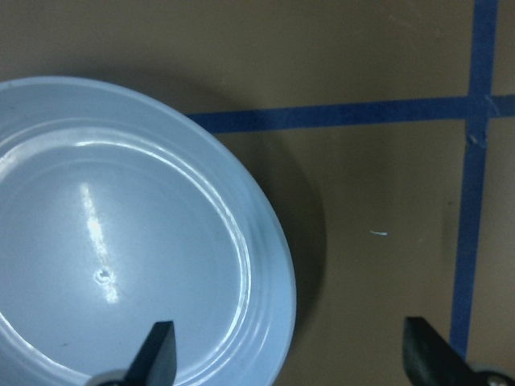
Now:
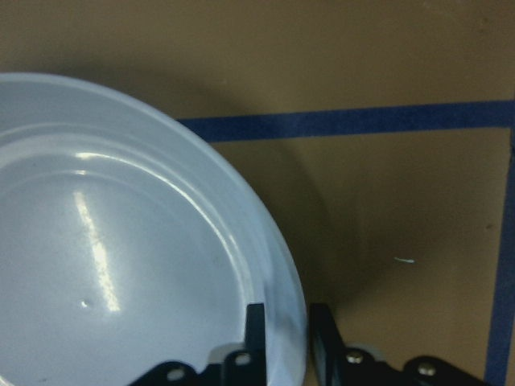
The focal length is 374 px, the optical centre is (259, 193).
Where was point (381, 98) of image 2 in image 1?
[355, 95]
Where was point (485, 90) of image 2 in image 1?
[443, 88]
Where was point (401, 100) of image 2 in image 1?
[373, 97]
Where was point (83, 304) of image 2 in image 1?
[101, 275]
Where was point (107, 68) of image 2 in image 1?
[124, 71]
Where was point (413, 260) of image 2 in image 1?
[386, 233]
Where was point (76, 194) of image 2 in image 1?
[95, 179]
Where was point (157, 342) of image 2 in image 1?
[167, 308]
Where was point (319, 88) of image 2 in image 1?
[304, 87]
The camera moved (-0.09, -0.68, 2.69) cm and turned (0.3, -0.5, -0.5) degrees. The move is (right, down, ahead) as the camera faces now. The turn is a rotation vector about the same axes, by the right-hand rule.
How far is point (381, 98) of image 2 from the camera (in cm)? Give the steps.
In image 1: (355, 95)
Lens distortion: small
Corrected for the turn = (355, 95) rotated by (-0.3, 0.5, 0.5) degrees = (359, 98)
Parallax in x = 359 − 381 = -22 px
Pixels from centre = 359 − 259 = 100 px
Depth = (focal length × move right − pixels from centre × move ahead) / parallax = (374 × (-0.09) − 100 × 2.69) / (-22) = (-33.66 − 269) / (-22) = -302.66 / (-22) = 13.8 cm
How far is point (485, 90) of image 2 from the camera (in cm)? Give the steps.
In image 1: (443, 88)
Lens distortion: small
Corrected for the turn = (443, 88) rotated by (-0.3, 0.5, 0.5) degrees = (448, 91)
Parallax in x = 448 − 485 = -37 px
Pixels from centre = 448 − 259 = 189 px
Depth = (focal length × move right − pixels from centre × move ahead) / parallax = (374 × (-0.09) − 189 × 2.69) / (-37) = (-33.66 − 508.41) / (-37) = -542.07 / (-37) = 14.7 cm
